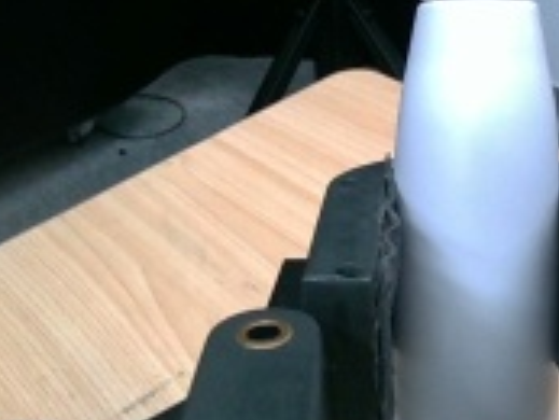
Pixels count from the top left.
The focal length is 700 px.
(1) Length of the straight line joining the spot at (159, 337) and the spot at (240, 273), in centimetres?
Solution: 5.2 centimetres
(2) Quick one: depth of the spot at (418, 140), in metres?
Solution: 0.092 metres
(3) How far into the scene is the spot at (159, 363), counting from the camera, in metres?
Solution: 0.330 metres
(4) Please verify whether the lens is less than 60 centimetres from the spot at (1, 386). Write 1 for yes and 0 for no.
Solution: 1
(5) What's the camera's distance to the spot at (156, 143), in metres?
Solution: 1.682 metres
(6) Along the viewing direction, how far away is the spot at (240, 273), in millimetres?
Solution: 370 millimetres
